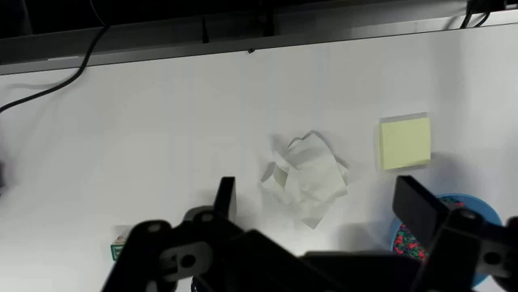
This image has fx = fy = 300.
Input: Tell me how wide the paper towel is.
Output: Approximately 4.7 inches.
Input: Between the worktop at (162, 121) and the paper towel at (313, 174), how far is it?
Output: Just about 10.6 inches.
